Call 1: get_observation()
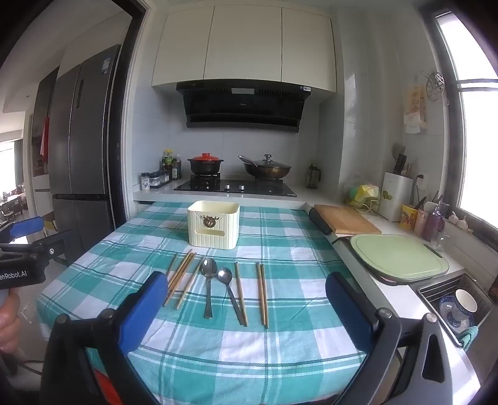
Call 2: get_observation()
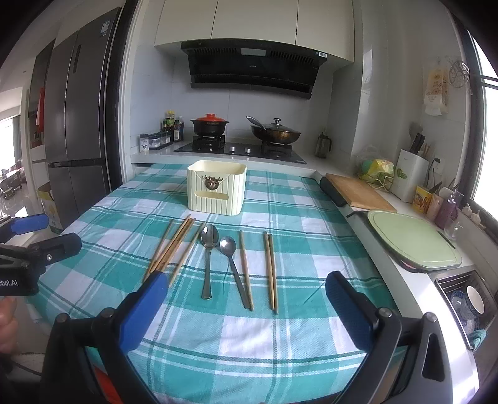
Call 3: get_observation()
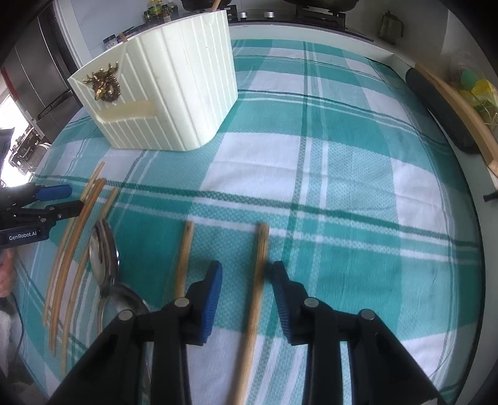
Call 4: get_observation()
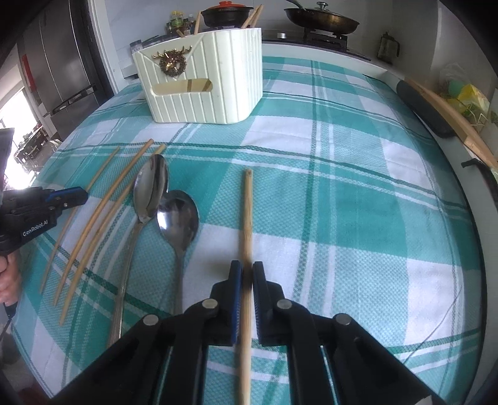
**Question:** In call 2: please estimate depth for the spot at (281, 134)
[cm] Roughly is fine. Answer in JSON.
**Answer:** {"value_cm": 102}

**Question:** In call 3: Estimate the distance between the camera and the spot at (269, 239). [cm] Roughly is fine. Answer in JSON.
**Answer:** {"value_cm": 13}

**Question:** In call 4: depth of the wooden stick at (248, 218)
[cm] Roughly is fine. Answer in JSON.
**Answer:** {"value_cm": 15}

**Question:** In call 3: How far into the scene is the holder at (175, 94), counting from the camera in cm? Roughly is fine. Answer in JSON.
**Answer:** {"value_cm": 12}

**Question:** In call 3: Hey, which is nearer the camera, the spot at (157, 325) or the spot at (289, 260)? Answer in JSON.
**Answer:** {"value": "spot at (157, 325)"}

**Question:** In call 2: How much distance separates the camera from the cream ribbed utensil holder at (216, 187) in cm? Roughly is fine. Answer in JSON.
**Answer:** {"value_cm": 51}

